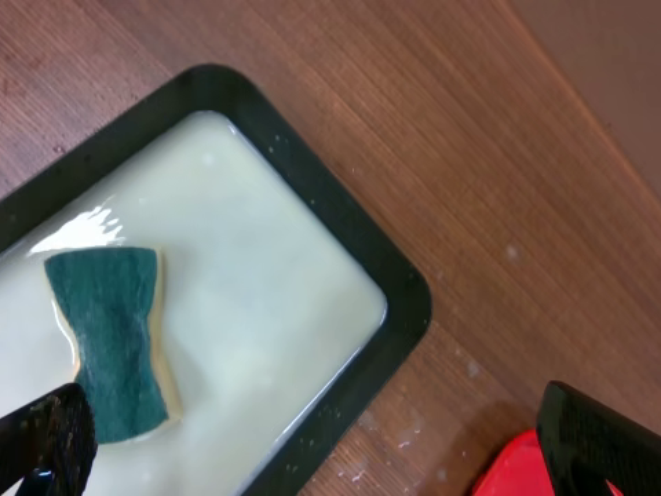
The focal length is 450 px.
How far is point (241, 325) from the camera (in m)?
0.251
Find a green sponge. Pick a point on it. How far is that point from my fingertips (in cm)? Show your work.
Where the fingertips would meet: at (311, 408), depth ~ 9.5 cm
Green sponge: at (105, 280), depth ~ 20.3 cm
Ahead = object depth - fingertip depth = 20.3 - 9.5 = 10.8 cm
Right of the fingertips ~ -9.5 cm
Down from the fingertips ~ -2.0 cm
Total distance = sqrt(ahead**2 + right**2 + down**2) = sqrt(10.8**2 + (-9.5)**2 + (-2.0)**2) = 14.5 cm
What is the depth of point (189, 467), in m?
0.231
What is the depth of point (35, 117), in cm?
23.6
